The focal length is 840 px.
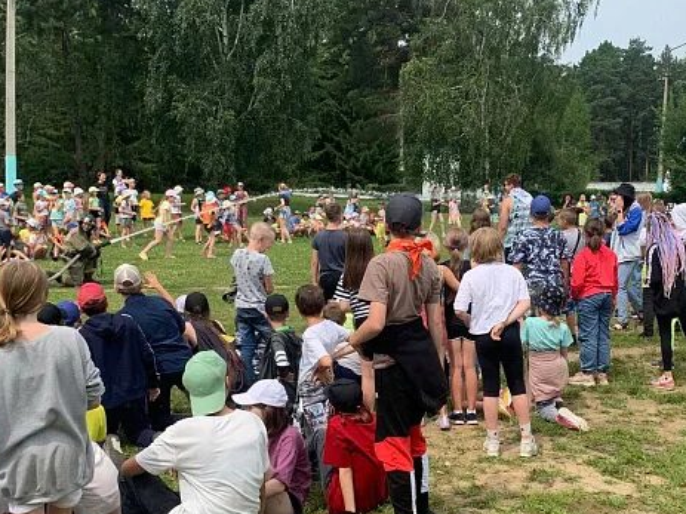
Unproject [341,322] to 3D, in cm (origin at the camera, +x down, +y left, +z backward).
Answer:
(48, 1, -618)

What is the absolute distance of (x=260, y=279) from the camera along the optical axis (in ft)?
25.2

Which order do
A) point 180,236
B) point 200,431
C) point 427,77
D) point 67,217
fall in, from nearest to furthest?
1. point 200,431
2. point 67,217
3. point 180,236
4. point 427,77

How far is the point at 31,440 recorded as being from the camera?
384 centimetres

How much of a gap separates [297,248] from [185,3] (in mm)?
12219

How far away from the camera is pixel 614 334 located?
1110cm

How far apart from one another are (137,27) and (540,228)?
28428 mm

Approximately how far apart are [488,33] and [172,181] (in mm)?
17074

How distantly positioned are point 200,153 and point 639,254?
933 inches

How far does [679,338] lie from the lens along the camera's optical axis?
10920mm

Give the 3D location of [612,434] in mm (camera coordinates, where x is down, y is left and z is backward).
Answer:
(1504, -2277, -6883)

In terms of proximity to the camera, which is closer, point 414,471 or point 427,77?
point 414,471

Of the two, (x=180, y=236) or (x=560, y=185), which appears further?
(x=560, y=185)

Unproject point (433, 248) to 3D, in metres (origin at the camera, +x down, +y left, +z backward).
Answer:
(-0.06, -0.61, -5.65)

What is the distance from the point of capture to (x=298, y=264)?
19.2 meters

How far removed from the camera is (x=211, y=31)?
104 ft

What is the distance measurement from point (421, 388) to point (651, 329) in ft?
24.0

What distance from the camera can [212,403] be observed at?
169 inches

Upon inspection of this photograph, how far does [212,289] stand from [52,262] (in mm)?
5767

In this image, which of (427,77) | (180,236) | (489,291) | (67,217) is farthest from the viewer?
(427,77)

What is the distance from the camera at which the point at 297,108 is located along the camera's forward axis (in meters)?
33.2

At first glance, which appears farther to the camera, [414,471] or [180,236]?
[180,236]

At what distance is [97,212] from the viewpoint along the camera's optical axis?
73.7 ft
